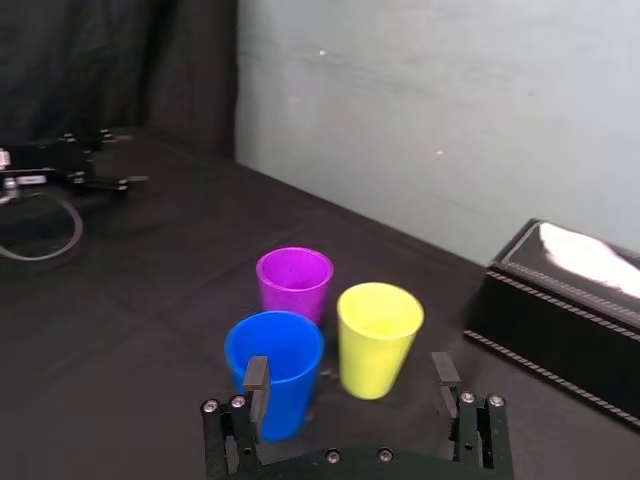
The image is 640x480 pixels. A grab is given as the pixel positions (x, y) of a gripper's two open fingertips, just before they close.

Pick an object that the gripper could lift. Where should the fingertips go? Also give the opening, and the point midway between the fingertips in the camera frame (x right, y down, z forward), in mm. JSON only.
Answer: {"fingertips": [[323, 322], [427, 347]], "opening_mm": 85, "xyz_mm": [41, 72, 319]}

